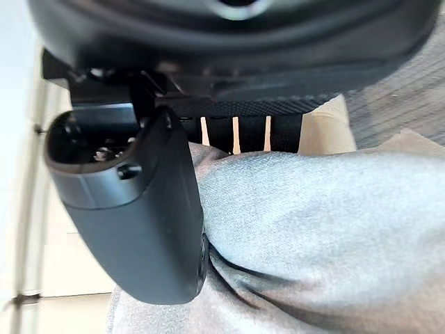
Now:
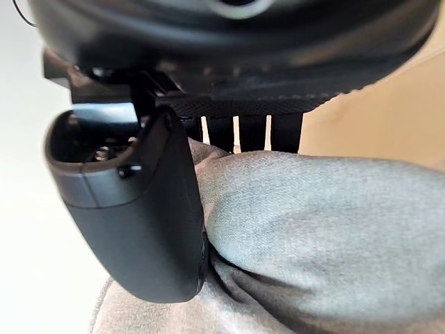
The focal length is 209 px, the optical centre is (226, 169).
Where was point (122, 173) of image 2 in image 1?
on the gripper
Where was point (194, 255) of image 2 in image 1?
on the gripper
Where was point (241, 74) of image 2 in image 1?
on the gripper
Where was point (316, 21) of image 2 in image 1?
on the gripper
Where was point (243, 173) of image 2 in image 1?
moved
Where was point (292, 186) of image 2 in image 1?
moved
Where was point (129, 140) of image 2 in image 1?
on the gripper
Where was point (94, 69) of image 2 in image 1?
on the gripper
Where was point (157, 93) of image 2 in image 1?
on the gripper
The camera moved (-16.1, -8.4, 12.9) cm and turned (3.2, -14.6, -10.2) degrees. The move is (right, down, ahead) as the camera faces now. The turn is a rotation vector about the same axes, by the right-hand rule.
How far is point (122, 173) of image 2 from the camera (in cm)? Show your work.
In image 1: it moves with the camera, so can't triangulate
Depth by eye ≈ 4.6 cm
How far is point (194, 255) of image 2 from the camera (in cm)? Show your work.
In image 1: it moves with the camera, so can't triangulate
Depth by eye ≈ 7.6 cm
